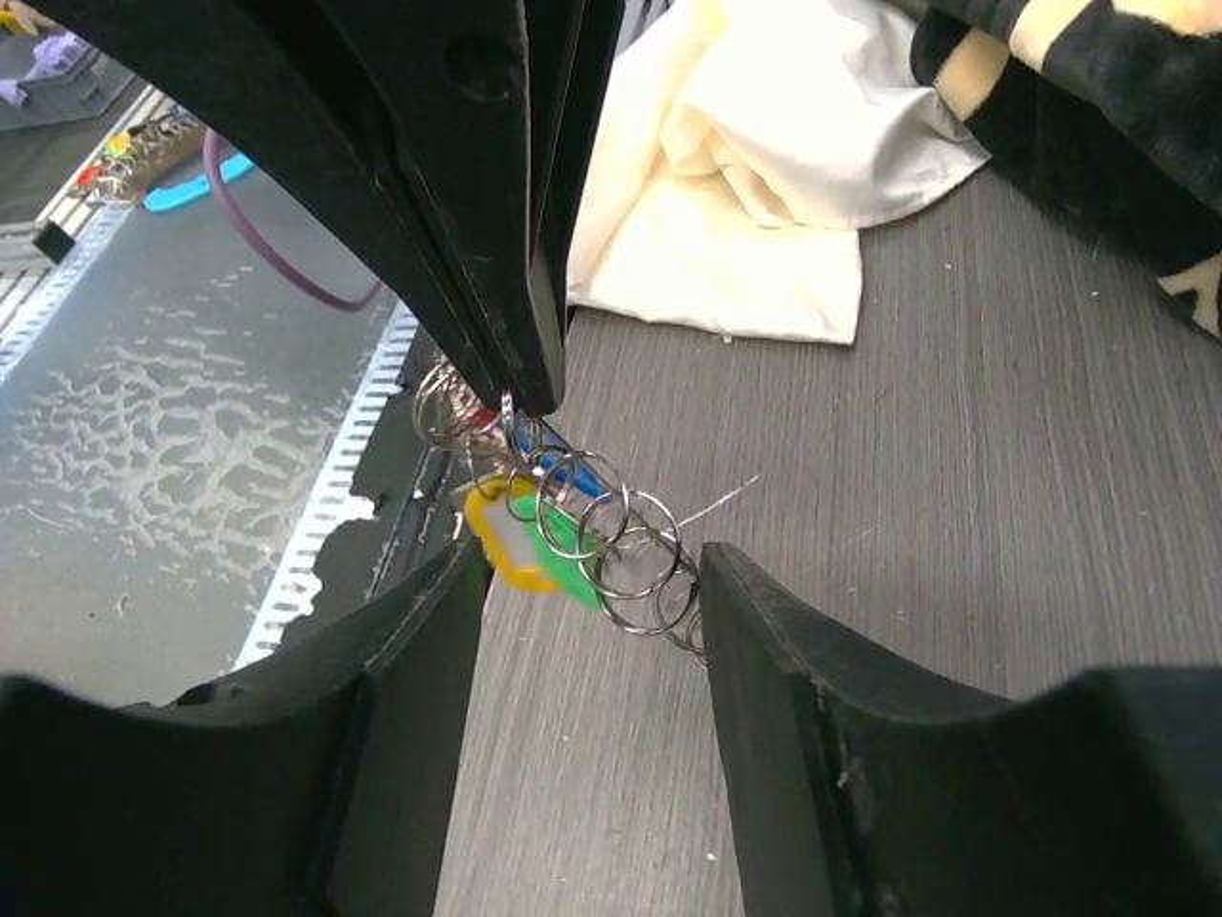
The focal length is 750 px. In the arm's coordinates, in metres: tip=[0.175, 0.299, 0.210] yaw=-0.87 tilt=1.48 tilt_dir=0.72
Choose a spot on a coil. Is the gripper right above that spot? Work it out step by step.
Coil: at (575, 486)
Where the gripper would land: (693, 779)
Error right in the picture ≈ -0.004 m
Error up in the picture ≈ 0.019 m
Picture right, in the arm's axes = (cos(yaw), sin(yaw)) = (cos(-0.87), sin(-0.87)) = (0.645, -0.764)
Picture up, in the arm's axes = (-sin(yaw), cos(yaw)) = (0.764, 0.645)
Move = error right × picture right + error up × picture up = -0.004 × (0.645, -0.764) + 0.019 × (0.764, 0.645) = (0.012, 0.015) m
Goal = tip + move = (0.175, 0.299) + (0.012, 0.015) = (0.187, 0.314) m
Length of the move = √(0.012² + 0.015²) = 0.019 m
Lined up (within 0.02 m)? 0.019 < 0.02, so yes
